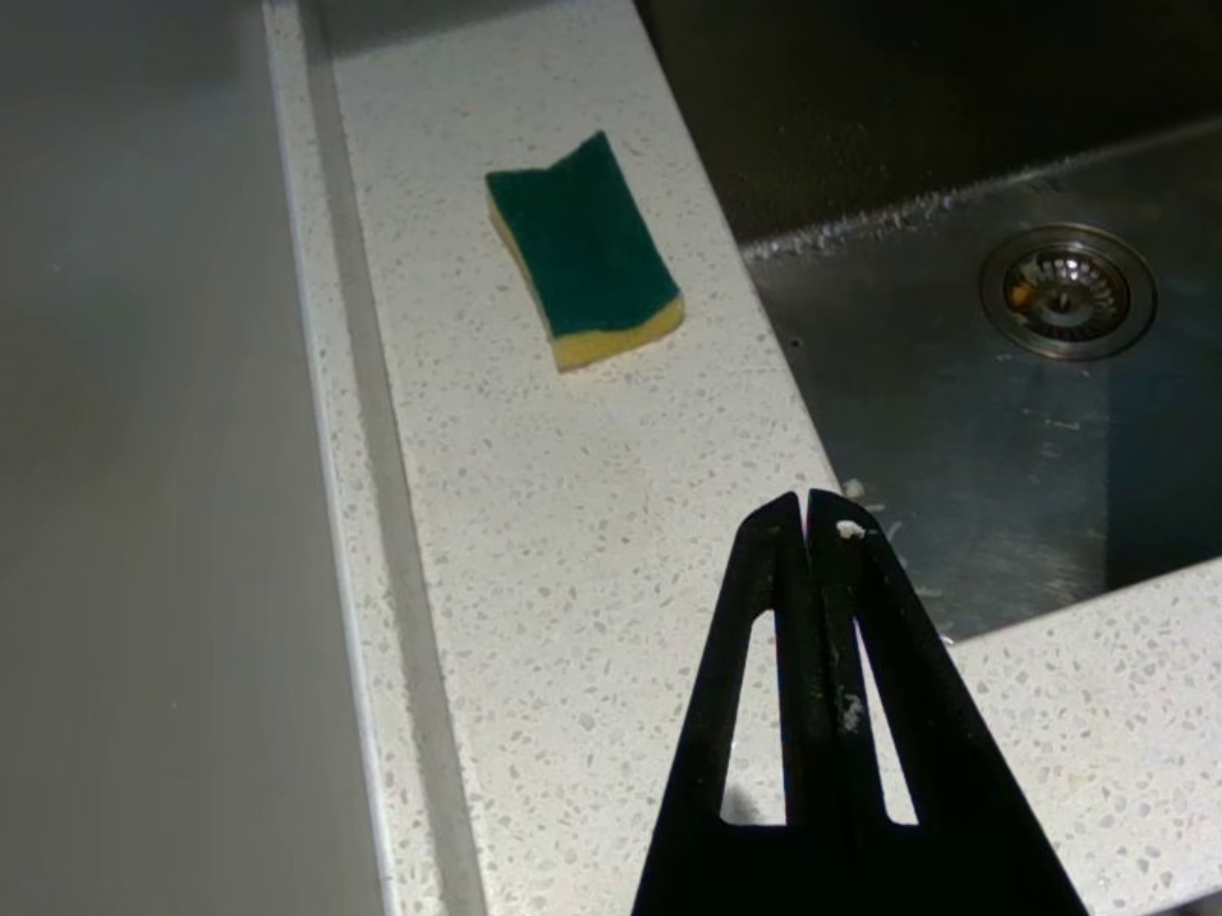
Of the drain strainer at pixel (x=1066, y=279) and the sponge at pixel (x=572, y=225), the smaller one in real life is the sponge.
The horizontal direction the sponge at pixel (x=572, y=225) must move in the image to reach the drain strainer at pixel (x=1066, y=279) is right.
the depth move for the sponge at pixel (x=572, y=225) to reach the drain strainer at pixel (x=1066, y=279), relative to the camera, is farther
